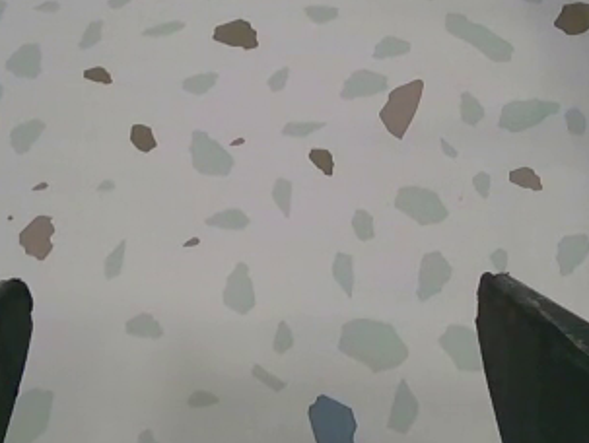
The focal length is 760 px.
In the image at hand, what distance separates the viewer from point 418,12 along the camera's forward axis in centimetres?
29.1

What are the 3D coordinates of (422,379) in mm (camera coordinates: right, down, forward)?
(36, 44, 216)

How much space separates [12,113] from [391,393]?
0.17 meters

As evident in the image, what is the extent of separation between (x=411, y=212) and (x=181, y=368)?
0.09 metres

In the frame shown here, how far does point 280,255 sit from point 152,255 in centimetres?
4.1

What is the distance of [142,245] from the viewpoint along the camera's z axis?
0.25 meters

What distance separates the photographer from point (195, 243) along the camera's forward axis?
0.24m

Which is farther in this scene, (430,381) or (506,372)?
(430,381)

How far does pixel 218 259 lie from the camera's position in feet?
0.79

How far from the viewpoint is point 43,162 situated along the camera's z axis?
268mm

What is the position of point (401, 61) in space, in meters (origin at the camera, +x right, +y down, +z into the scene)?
(0.040, -0.060, 0.279)

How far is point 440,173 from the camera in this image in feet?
0.83

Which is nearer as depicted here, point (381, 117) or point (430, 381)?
point (430, 381)

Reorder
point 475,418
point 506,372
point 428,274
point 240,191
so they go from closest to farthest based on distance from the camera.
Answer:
point 506,372 < point 475,418 < point 428,274 < point 240,191

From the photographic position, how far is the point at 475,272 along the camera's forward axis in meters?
0.23

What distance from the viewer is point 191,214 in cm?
25.1

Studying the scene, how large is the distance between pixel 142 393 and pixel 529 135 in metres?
0.15

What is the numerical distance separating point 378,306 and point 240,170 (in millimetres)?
68

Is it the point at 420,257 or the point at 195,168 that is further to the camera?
the point at 195,168

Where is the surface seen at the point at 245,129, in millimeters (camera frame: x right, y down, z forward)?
(-17, -33, 268)

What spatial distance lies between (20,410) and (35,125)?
0.352 ft

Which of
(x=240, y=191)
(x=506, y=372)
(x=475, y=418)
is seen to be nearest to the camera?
(x=506, y=372)

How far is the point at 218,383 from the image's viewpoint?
0.22 metres
